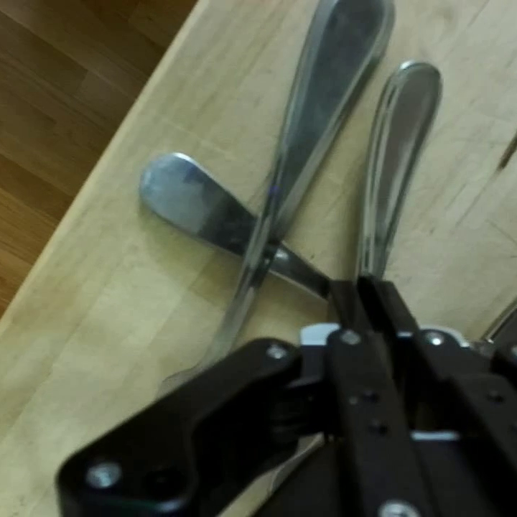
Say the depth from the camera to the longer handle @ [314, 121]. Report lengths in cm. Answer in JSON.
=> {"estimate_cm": 15.5}
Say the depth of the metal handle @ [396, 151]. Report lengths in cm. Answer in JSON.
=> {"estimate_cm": 15.9}
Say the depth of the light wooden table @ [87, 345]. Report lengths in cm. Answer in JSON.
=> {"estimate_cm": 17.8}
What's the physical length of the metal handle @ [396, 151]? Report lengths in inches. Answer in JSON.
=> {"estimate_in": 2.5}
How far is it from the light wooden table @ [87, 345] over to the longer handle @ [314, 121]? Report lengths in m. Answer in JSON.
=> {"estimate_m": 0.104}
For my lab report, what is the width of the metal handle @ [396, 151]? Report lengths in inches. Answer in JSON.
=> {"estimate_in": 0.6}
